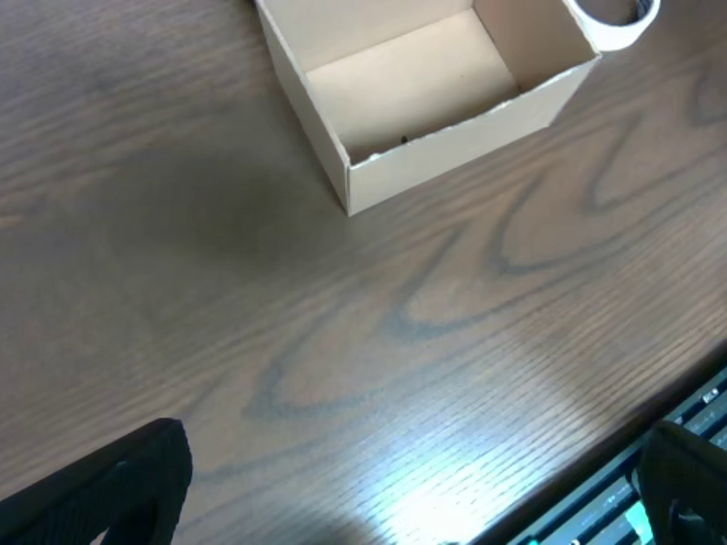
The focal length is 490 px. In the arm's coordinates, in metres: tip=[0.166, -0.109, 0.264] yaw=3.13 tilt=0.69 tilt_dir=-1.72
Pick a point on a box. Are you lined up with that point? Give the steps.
Box: pixel (423, 80)
Going straight down, the gripper lands at: (369, 402)
Gap right in the image ≈ 0.039 m
Gap up in the image ≈ 0.266 m
Image right, in the arm's axes = (cos(yaw), sin(yaw)) = (cos(3.13), sin(3.13)) = (-1.000, 0.012)
Image up, in the arm's axes = (-sin(yaw), cos(yaw)) = (-0.012, -1.000)
Move = gap right * image right + gap up * image up = 0.039 * (-1.000, 0.012) + 0.266 * (-0.012, -1.000) = (-0.042, -0.266) m
New position = tip + move = (0.166, -0.109) + (-0.042, -0.266) = (0.124, -0.375) m
Length of the move = sqrt((-0.042)^2 + (-0.266)^2) = 0.269 m
Lined up (within 0.02 m)? 0.269 >= 0.02, so no
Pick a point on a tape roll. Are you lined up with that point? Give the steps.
Tape roll: pixel (611, 37)
Going straight down, the gripper lands at: (369, 402)
Gap right in the image ≈ 0.202 m
Gap up in the image ≈ 0.312 m
Image right, in the arm's axes = (cos(yaw), sin(yaw)) = (cos(3.13), sin(3.13)) = (-1.000, 0.012)
Image up, in the arm's axes = (-sin(yaw), cos(yaw)) = (-0.012, -1.000)
Move = gap right * image right + gap up * image up = 0.202 * (-1.000, 0.012) + 0.312 * (-0.012, -1.000) = (-0.206, -0.310) m
New position = tip + move = (0.166, -0.109) + (-0.206, -0.310) = (-0.040, -0.419) m
Length of the move = sqrt((-0.206)^2 + (-0.310)^2) = 0.372 m
Lined up (within 0.02 m)? 0.372 >= 0.02, so no
